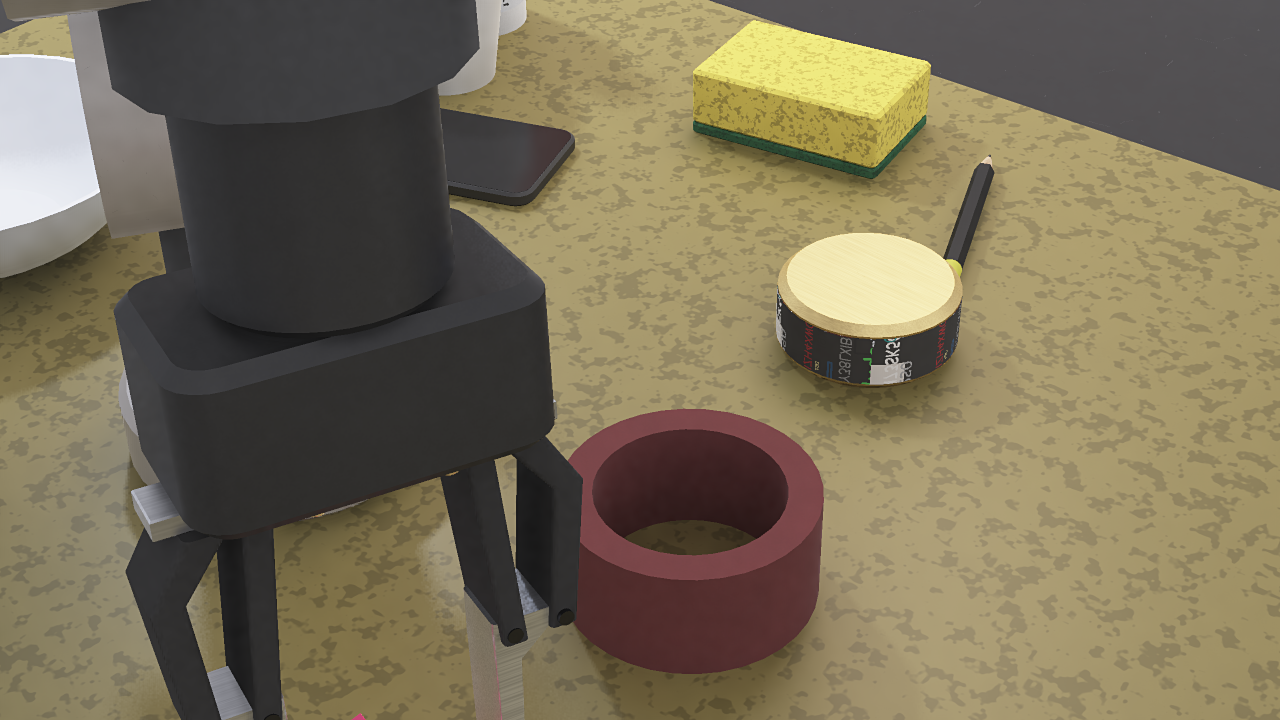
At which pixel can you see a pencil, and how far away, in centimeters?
(969, 215), 97.2 centimeters

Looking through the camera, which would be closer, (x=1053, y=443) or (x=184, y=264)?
(x=184, y=264)

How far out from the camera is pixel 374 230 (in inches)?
16.39

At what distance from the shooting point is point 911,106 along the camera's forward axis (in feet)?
3.409

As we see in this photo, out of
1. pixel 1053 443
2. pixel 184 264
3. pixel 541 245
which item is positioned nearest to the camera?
pixel 184 264

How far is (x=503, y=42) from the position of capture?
1.160 m

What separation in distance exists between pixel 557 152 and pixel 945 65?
7.142 ft

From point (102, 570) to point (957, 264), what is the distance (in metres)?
0.427

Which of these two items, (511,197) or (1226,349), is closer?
(1226,349)

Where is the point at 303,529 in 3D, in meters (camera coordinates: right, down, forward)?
(-0.140, 0.071, 0.798)

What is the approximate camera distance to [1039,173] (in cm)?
102.5

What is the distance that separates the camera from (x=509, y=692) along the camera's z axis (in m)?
0.518

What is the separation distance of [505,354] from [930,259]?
0.480m

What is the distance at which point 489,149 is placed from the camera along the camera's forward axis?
1037 millimetres

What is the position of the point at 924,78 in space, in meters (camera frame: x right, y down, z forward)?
(0.155, -0.154, 1.045)

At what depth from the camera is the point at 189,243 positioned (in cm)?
43.2

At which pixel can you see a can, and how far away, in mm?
(868, 310), 861 mm

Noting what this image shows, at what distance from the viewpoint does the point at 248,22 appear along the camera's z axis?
378 mm

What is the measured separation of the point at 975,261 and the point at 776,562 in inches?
11.87
